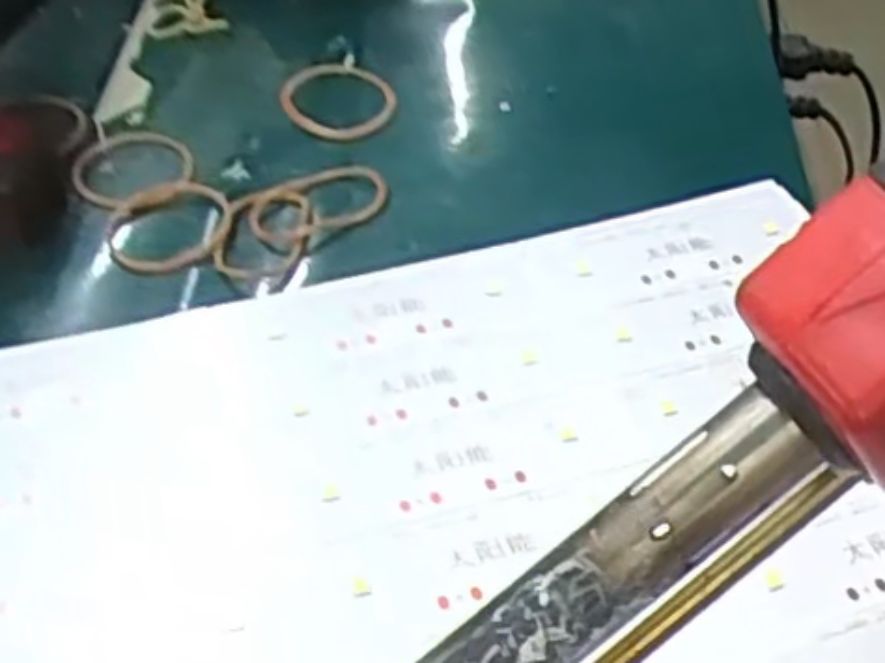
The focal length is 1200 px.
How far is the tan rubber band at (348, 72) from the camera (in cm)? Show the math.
Edge pixels: (278, 100), (397, 100)
True size ≈ 3.4 cm
Size in the image = 397 - 278 = 119 px
Depth = focal length * true size / size in the image = 1200 * 3.4 / 119 = 34.3 cm
